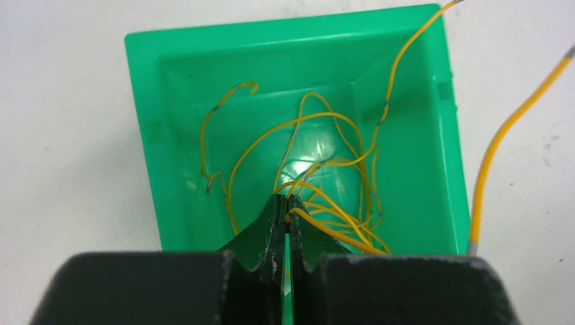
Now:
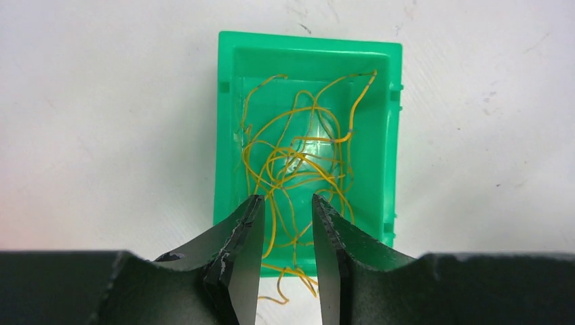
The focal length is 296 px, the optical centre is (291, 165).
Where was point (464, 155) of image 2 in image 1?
[517, 219]
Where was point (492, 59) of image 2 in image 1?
[555, 92]
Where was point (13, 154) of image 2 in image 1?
out of view
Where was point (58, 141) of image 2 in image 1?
out of view
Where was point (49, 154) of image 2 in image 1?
out of view
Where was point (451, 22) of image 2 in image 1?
[504, 42]
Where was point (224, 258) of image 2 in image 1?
on the gripper
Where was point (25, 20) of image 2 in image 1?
out of view
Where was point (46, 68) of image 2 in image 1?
out of view
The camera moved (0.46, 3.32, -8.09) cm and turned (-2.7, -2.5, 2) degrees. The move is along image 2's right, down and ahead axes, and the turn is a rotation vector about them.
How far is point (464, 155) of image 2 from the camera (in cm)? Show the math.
Match in image 1: (517, 219)
Lens distortion: small
With the camera's turn undone = (517, 219) rotated by (2.7, 2.5, -2) degrees = (538, 198)
Parallax in x = 538 - 464 = 74 px
Pixels from centre = 538 - 291 = 247 px
Depth = (focal length × move right - pixels from centre × move ahead) / parallax = (296 × 0.46 - 247 × (-8.09)) / 74 = (136.16 - (-1998.23)) / 74 = 2134.39 / 74 = 28.8 cm
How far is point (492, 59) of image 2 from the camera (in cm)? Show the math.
Match in image 1: (555, 92)
Lens distortion: small
With the camera's turn undone = (555, 92) rotated by (2.7, 2.5, -2) degrees = (580, 64)
Parallax in x = 580 - 492 = 88 px
Pixels from centre = 580 - 291 = 289 px
Depth = (focal length × move right - pixels from centre × move ahead) / parallax = (296 × 0.46 - 289 × (-8.09)) / 88 = (136.16 - (-2338.01)) / 88 = 2474.17 / 88 = 28.1 cm
